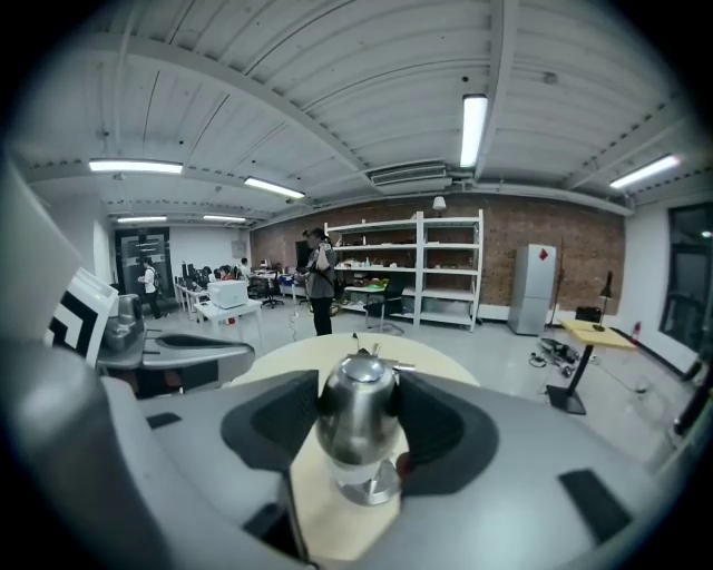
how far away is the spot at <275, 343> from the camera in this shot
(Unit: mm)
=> 2247 mm
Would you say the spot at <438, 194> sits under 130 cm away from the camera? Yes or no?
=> no
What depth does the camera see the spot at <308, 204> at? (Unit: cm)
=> 375.2 cm
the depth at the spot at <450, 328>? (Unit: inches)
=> 100.1 in
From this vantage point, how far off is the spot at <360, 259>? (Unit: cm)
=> 363.5 cm
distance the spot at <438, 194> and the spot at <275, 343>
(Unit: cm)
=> 375.6 cm
